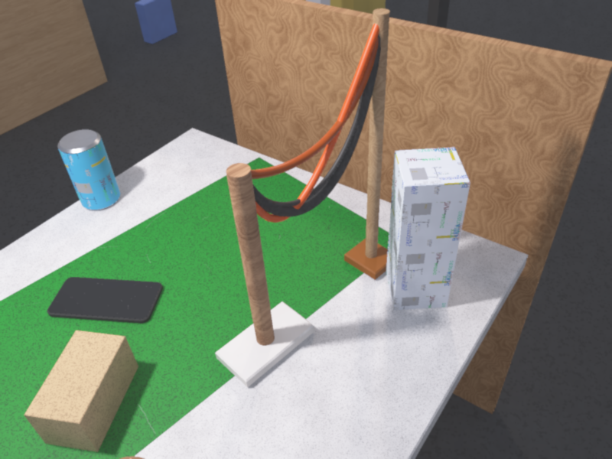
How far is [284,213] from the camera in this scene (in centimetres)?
57.9

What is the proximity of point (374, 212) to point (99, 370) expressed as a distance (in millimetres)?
386

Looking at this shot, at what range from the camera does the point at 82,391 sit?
22.83 inches

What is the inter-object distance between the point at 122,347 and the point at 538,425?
102.1 cm

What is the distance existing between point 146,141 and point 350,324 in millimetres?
1781

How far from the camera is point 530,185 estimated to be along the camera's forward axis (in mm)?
869

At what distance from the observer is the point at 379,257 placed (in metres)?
0.78

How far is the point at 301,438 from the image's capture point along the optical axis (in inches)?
23.36

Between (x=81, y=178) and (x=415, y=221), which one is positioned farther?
(x=81, y=178)

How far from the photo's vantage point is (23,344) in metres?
0.71

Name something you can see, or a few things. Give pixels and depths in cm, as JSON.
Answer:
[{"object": "box", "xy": [424, 226], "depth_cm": 62.3}, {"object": "phone", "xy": [105, 300], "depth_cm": 74.9}]

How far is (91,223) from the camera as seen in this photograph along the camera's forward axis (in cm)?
88.9

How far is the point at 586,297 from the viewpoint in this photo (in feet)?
4.99

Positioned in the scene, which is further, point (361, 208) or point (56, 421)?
point (361, 208)

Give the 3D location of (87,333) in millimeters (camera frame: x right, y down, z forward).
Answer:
(-258, 123, 638)

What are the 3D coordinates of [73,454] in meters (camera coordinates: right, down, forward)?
(-0.254, 0.247, 0.592)

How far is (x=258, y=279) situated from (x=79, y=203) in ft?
1.60

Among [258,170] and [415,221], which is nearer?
[258,170]
